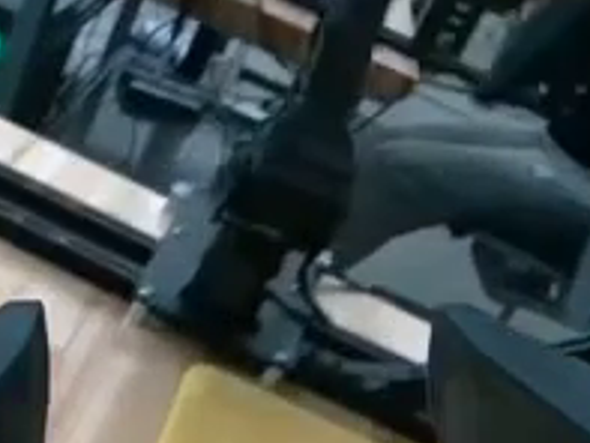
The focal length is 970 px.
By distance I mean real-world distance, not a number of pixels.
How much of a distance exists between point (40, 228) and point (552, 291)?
5.641 ft

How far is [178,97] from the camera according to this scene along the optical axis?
2843mm

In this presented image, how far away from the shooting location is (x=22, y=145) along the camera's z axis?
83.1 centimetres

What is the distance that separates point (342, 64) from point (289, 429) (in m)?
0.245

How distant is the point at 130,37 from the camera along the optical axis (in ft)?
9.670

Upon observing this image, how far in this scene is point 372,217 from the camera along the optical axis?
2341 mm

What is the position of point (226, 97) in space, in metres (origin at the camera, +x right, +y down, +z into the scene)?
(-0.219, -0.379, 2.943)

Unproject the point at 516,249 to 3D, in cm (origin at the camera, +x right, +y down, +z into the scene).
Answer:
(48.0, 6.1, 224.9)

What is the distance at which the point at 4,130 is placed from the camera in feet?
2.745

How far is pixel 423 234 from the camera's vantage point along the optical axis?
2403 millimetres

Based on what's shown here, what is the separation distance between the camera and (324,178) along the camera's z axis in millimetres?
662

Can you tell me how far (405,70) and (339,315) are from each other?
0.965 m

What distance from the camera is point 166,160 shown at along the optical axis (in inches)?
111.40

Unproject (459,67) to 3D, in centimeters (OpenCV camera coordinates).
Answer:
(29.5, -28.7, 184.2)

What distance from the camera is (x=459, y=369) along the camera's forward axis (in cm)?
10.2
